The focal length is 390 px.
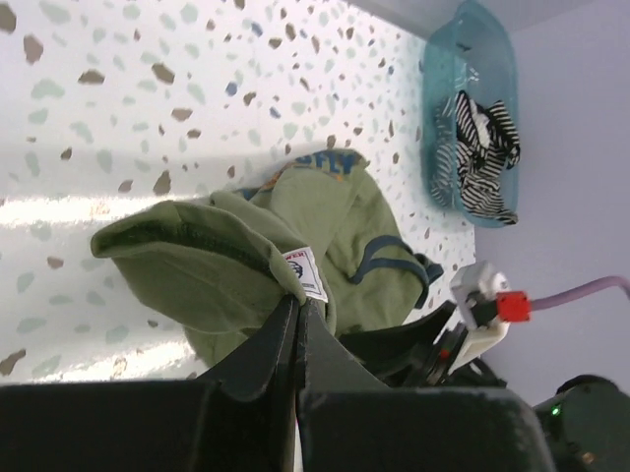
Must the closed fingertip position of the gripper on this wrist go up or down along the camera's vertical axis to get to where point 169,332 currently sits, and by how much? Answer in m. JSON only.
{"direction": "down", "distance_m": 0.062}

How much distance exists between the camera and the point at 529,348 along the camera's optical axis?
0.766 meters

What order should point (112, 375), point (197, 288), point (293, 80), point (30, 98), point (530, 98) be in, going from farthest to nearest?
point (530, 98), point (293, 80), point (112, 375), point (30, 98), point (197, 288)

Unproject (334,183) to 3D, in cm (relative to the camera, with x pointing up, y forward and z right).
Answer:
(6.7, 46.0, 1.5)

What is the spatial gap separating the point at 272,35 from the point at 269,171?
15.7 centimetres

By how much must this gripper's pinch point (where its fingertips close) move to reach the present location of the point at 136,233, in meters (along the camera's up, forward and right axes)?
(0.027, 0.020, -0.073)

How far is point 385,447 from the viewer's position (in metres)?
0.030

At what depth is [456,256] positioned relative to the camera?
0.723m

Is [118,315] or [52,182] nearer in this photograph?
[52,182]

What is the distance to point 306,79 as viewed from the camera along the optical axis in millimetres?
470

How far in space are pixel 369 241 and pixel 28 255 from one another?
0.381 metres

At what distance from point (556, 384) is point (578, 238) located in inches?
11.37

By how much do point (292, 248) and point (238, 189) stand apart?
238 mm

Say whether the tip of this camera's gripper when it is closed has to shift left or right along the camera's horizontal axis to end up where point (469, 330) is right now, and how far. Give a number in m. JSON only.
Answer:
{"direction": "right", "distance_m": 0.119}

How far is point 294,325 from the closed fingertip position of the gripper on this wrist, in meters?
0.038

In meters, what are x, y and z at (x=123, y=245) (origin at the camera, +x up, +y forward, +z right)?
(-0.003, 0.168, -0.087)

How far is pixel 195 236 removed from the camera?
175 mm

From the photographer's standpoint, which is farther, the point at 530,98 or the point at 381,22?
the point at 530,98

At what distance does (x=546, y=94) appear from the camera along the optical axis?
70.6cm

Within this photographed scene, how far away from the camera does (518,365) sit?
2.570 feet

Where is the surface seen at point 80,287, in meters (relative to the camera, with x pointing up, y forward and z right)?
(-0.039, 0.303, -0.192)

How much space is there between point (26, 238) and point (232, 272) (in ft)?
0.684

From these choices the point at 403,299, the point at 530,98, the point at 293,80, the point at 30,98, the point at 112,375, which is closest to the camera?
the point at 30,98

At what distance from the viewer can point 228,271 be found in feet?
0.565

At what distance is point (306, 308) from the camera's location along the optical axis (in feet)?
0.411

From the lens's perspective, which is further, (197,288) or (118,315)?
(118,315)

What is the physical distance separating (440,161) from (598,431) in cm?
46.8
